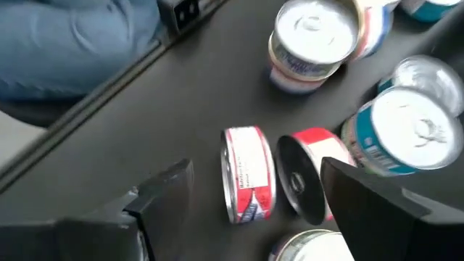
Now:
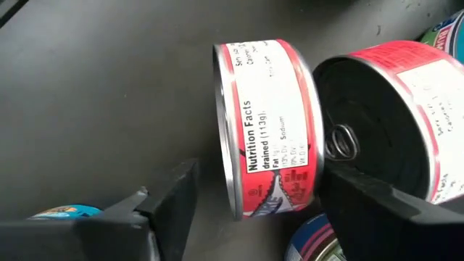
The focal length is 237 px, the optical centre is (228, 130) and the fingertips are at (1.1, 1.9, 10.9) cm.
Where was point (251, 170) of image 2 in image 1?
[241, 187]
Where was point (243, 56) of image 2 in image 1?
[237, 135]
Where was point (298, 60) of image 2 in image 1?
[262, 136]
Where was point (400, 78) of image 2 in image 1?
[309, 147]
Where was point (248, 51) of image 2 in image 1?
[239, 132]
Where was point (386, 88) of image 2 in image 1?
[304, 151]
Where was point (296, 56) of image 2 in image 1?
[261, 134]
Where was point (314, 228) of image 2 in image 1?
[284, 239]
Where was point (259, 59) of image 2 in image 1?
[244, 136]
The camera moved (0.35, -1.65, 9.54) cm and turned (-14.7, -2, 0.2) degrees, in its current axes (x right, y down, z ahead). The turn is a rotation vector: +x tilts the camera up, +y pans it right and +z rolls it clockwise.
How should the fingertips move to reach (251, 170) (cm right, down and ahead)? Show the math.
Same point in image 1: (241, 187)
Lens distortion: small
Without the rotation = (241, 187) rotated by (14.7, 2, -0.2) degrees = (249, 125)
Shift in y = 125 − 170 = -45 px
Pixels from centre = 125 − 130 = -5 px
Depth = (focal length × move down − pixels from centre × move ahead) / shift = (237 × (-1.65) − (-5) × 9.54) / (-45) = (-391.05 − (-47.7)) / (-45) = -343.35 / (-45) = 7.6 cm
Right of the camera = (x − centre x) × depth / focal length = (251 − 228) × 7.6 / 237 = 0.7 cm
Down from the camera = (y − centre y) × depth / focal length = (170 − 130) × 7.6 / 237 = 1.3 cm
From the fingertips = (right, down, depth) − fingertips = (0.7, 1.3, 7.6) − (1.1, 1.9, 10.9) = (-0.4, -0.6, -3.3) cm
Between the fingers? maybe
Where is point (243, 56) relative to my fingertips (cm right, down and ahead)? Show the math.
Same point in image 1: (237, 135)
Lens distortion: small
Without the rotation = (237, 135) rotated by (14.7, 2, -0.2) degrees = (246, 73)
Shift in y = 73 − 56 = 17 px
Pixels from centre = 73 − 130 = -57 px
Depth = (focal length × move down − pixels from centre × move ahead) / shift = (237 × (-1.65) − (-57) × 9.54) / 17 = (-391.05 − (-543.78)) / 17 = 152.73 / 17 = 9.0 cm
Right of the camera = (x − centre x) × depth / focal length = (243 − 228) × 9.0 / 237 = 0.6 cm
Down from the camera = (y − centre y) × depth / focal length = (56 − 130) × 9.0 / 237 = -2.8 cm
From the fingertips = (right, down, depth) − fingertips = (0.6, -2.8, 9.0) − (1.1, 1.9, 10.9) = (-0.5, -4.7, -1.9) cm
Between the fingers? no
